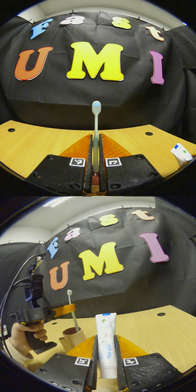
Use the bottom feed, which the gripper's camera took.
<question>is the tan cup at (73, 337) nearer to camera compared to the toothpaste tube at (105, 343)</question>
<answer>No.</answer>
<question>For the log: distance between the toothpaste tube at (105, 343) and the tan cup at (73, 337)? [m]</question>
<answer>0.183m</answer>
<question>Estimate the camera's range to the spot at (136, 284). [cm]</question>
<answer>Approximately 57.2cm.</answer>
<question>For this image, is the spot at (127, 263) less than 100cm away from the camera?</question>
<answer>Yes.</answer>
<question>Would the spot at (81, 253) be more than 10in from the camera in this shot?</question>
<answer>Yes.</answer>
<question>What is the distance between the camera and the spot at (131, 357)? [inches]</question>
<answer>2.5in or so.</answer>
